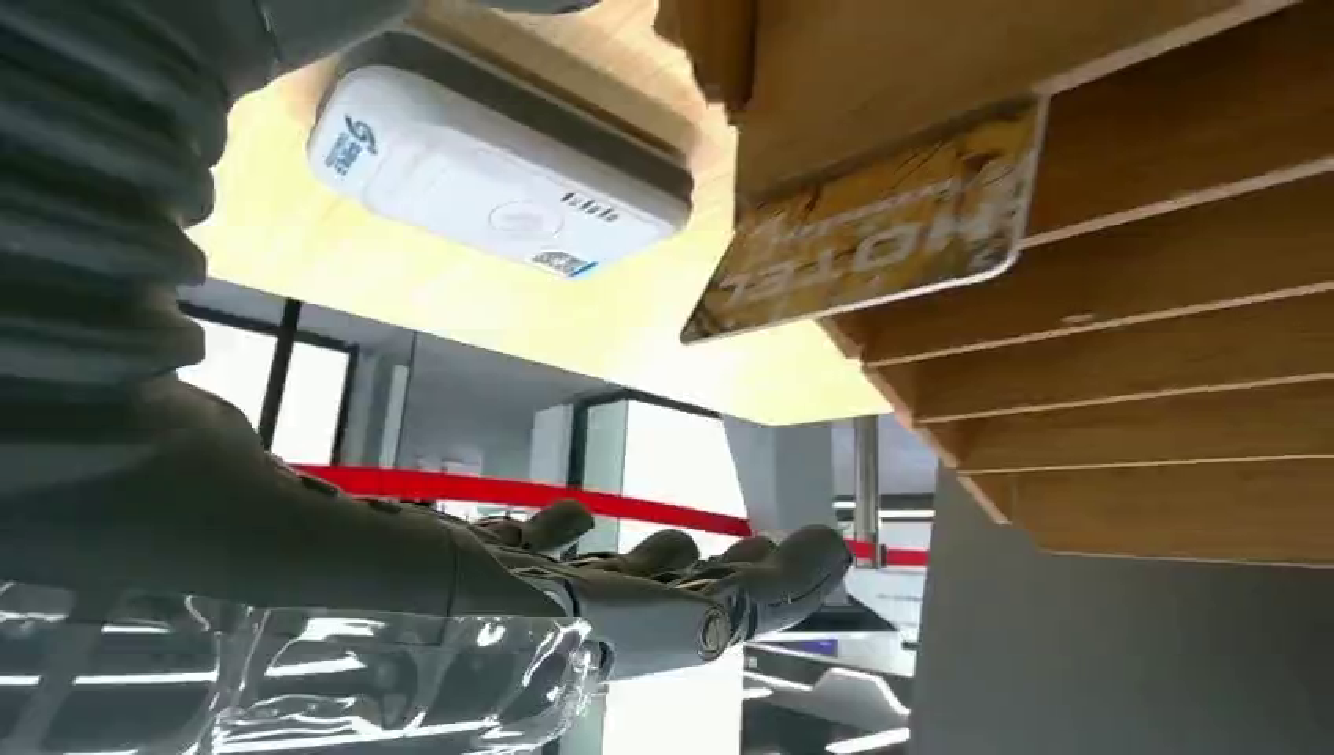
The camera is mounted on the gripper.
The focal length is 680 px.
Q: To pan the camera from the card at column 864, row 228 toward the white sensor at column 494, row 173, which way should it turn, right or left? Return JSON.
A: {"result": "left"}
Q: Which would a lidar pulse from the camera bounce back from sooner: the white sensor at column 494, row 173 or the card at column 864, row 228? Return JSON.
A: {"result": "the card"}
Q: To bring the card at column 864, row 228 horizontally closer to the white sensor at column 494, row 173, is moving it rightward in the image the wrong way? Return JSON.
A: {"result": "yes"}
